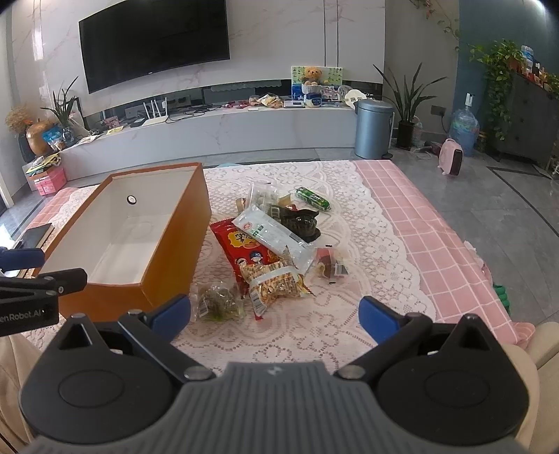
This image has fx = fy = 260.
In a depth map from this camera where larger values mean farther, would the low TV console have a smaller value than the small greenish packet located at (218, 300)?
No.

If a bug swapped left and right in a detector, which object would it wrongly call the right one, the green roll or the small greenish packet located at (218, 300)?
The small greenish packet.

Measuring horizontal pixel position from the image's left edge, is the green roll nearer to that edge than the low TV console?
No.

If the robot collected items in top-down order as shown in the photo, which of the small greenish packet located at (218, 300) or the green roll would be collected later?
The small greenish packet.

